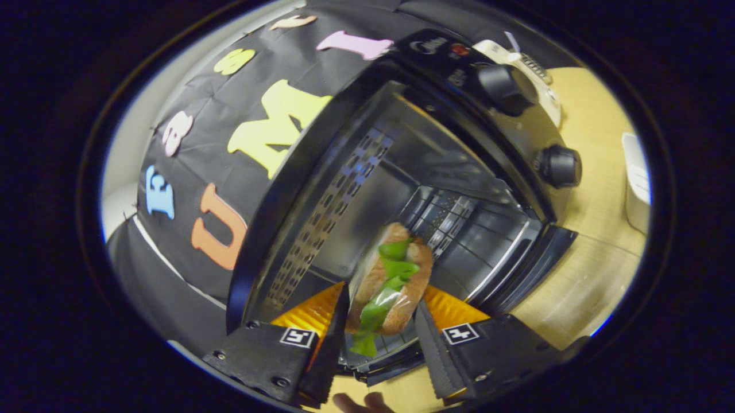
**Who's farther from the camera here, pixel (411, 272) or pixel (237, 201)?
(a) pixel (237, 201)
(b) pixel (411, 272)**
a

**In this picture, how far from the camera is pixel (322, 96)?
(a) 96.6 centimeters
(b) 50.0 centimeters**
b

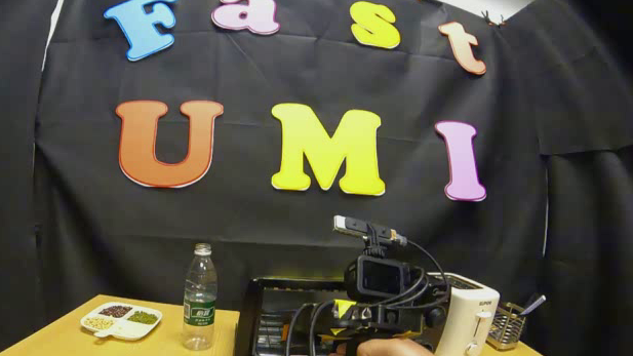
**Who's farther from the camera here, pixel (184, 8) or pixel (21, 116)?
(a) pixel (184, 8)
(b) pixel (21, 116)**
a

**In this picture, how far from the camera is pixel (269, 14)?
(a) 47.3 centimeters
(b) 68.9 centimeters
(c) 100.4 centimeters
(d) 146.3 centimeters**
c

